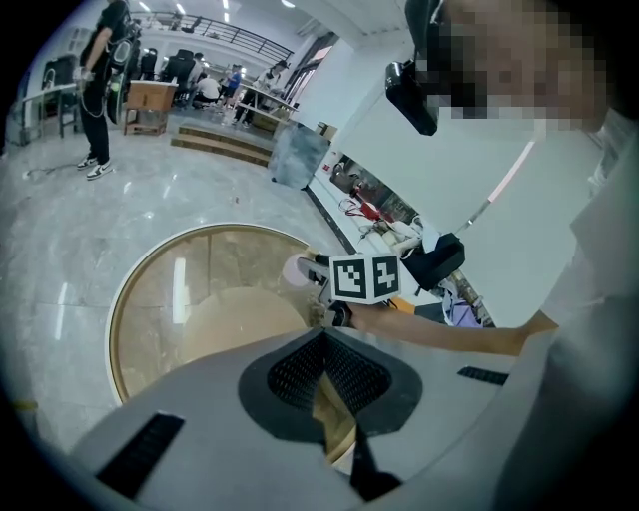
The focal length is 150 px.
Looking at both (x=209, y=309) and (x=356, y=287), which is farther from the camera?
(x=209, y=309)

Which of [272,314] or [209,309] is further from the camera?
[272,314]

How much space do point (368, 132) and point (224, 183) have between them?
68.88 inches

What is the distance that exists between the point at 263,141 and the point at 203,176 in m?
1.634

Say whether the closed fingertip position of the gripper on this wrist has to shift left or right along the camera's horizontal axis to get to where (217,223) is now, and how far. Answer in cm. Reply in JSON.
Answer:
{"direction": "left", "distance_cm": 28.5}

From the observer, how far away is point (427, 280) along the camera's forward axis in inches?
36.98

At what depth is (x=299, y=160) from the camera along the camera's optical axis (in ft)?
5.691

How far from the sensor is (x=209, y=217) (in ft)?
2.934

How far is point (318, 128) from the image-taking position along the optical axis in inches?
69.86

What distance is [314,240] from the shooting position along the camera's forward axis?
139.8cm

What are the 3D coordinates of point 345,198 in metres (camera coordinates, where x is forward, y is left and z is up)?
(1.605, -0.277, 0.627)

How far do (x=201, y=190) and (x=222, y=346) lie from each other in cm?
125.1

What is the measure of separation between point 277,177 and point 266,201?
24.25 inches

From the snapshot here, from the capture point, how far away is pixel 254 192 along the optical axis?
1.405 meters

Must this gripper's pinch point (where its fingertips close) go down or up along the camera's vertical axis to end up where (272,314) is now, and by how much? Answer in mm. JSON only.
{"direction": "down", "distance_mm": 179}

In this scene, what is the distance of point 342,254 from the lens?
1.507 metres

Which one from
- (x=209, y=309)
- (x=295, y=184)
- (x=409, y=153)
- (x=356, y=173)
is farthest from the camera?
(x=295, y=184)

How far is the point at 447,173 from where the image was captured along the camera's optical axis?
0.998 metres

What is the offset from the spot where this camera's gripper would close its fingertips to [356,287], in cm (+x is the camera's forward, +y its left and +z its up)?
(7.7, -3.8, 1.0)

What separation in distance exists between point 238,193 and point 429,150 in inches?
73.33

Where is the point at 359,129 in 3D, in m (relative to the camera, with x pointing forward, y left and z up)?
(1.585, -0.502, 1.620)

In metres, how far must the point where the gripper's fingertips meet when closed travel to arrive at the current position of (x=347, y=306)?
0.120

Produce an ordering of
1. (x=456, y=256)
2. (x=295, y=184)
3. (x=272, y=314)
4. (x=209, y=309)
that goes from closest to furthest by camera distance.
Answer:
(x=209, y=309) < (x=272, y=314) < (x=456, y=256) < (x=295, y=184)

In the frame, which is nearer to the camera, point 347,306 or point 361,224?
point 347,306

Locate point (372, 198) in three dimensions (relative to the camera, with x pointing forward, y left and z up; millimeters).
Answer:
(1662, -611, 665)

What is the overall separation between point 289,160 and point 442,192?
5.629 ft

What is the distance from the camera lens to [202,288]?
0.383 m
